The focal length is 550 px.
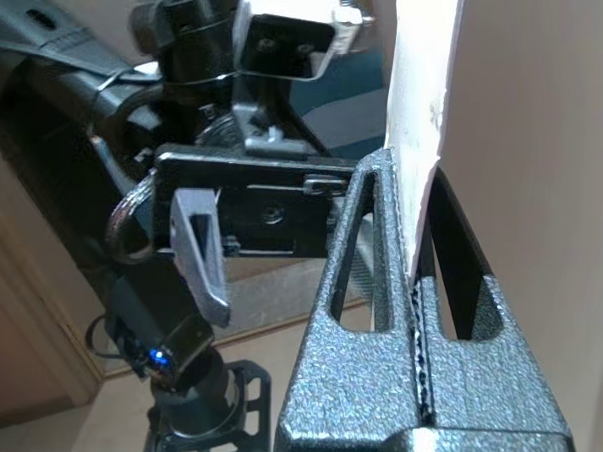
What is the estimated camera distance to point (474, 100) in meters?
0.711

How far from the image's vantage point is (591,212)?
524mm

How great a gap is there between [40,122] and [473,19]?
48.3 centimetres

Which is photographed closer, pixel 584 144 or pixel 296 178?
pixel 296 178

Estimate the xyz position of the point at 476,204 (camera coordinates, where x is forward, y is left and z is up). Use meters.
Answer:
(0.843, -0.278, 0.033)

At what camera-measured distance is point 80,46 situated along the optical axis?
0.378 m

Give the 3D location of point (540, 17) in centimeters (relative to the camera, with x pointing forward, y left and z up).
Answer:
(49.0, -22.8, 19.9)

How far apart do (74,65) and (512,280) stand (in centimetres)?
66.2

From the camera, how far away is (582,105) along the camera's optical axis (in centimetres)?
47.3

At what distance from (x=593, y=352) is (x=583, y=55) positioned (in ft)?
1.194

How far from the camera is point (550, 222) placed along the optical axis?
0.618 m

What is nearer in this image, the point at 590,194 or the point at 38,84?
the point at 38,84

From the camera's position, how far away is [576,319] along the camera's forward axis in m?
0.641

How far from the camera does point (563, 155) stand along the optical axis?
537mm

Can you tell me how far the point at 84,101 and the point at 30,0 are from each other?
0.101 m

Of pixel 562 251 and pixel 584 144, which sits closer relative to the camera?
pixel 584 144

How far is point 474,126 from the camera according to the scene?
2.440 ft

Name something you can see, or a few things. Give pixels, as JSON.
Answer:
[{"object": "card", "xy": [425, 61]}]
